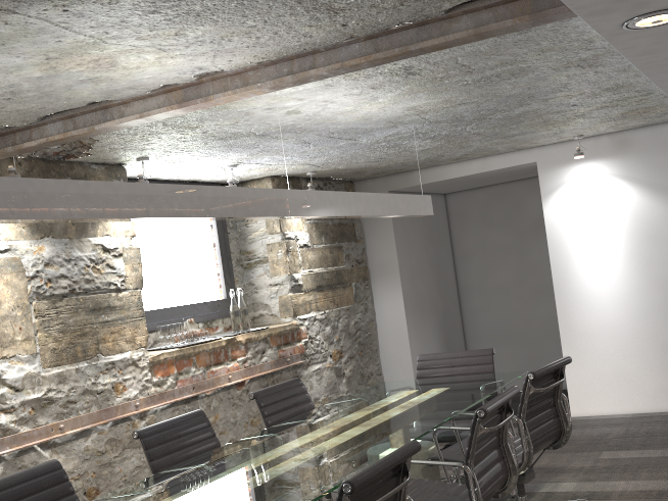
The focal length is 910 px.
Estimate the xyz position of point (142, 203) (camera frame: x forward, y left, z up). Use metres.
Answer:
(2.86, 0.60, 0.15)

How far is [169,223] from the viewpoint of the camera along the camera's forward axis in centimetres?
609

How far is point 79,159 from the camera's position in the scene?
189 inches

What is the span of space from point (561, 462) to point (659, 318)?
171 cm

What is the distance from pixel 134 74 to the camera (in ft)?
10.4

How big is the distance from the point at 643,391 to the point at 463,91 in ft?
11.6

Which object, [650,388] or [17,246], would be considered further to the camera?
[650,388]

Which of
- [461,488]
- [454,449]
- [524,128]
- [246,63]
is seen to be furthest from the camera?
[524,128]

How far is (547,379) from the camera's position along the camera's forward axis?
4.14 metres

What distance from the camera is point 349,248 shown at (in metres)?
7.51

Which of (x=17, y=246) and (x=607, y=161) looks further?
(x=607, y=161)

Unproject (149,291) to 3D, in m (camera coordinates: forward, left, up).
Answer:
(5.81, 1.17, -0.26)

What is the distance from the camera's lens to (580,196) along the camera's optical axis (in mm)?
6947

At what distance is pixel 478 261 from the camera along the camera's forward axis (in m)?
8.76

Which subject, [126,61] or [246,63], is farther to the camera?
[246,63]

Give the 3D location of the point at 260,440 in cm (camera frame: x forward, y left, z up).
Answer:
(388, 31, -82)

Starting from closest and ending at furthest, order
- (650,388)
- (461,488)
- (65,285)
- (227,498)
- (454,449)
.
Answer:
1. (227,498)
2. (461,488)
3. (454,449)
4. (65,285)
5. (650,388)

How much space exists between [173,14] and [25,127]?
1.47 metres

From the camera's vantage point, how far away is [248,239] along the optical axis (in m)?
6.73

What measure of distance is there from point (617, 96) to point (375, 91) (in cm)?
179

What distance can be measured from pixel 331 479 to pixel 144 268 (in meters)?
3.17

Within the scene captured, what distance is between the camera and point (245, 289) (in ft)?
22.1

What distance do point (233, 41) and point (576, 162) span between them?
4583 millimetres
